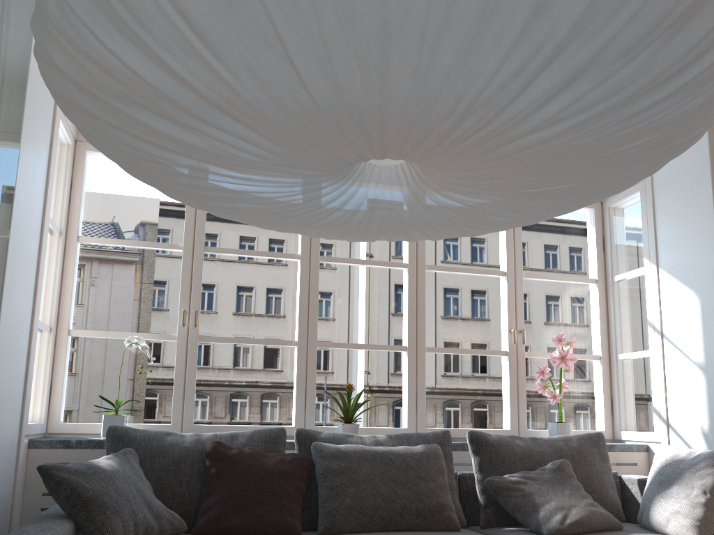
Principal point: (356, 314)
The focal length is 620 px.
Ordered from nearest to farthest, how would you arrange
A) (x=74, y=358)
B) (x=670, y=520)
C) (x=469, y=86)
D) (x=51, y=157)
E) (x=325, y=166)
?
1. (x=469, y=86)
2. (x=325, y=166)
3. (x=670, y=520)
4. (x=51, y=157)
5. (x=74, y=358)

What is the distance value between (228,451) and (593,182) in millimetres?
2005

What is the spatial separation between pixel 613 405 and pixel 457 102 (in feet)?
11.8

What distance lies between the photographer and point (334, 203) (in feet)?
4.99

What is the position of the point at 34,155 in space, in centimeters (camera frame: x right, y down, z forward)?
(-144, -71, 275)

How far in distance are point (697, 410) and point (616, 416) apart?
2.25 feet

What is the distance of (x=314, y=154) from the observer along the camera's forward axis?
1208mm

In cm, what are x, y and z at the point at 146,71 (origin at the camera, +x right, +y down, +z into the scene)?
(-35, -40, 102)

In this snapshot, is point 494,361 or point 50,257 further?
point 494,361

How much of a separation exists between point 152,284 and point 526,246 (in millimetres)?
34407

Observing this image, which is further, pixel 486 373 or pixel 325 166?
pixel 486 373

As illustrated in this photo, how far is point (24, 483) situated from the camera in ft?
9.54

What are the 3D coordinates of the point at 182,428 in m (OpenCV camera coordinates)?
(-0.97, 0.64, 3.44)

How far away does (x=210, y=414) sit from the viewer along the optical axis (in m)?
57.4

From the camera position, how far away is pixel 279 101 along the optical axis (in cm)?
103

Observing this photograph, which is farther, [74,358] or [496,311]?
[74,358]

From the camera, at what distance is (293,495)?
269cm

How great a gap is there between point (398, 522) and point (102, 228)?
61231 millimetres

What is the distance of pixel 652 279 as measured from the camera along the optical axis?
3.81 metres

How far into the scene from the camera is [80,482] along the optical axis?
230 centimetres

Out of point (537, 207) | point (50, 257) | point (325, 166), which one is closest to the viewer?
point (325, 166)

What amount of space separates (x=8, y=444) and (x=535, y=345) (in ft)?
170

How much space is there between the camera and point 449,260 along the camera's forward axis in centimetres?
5460
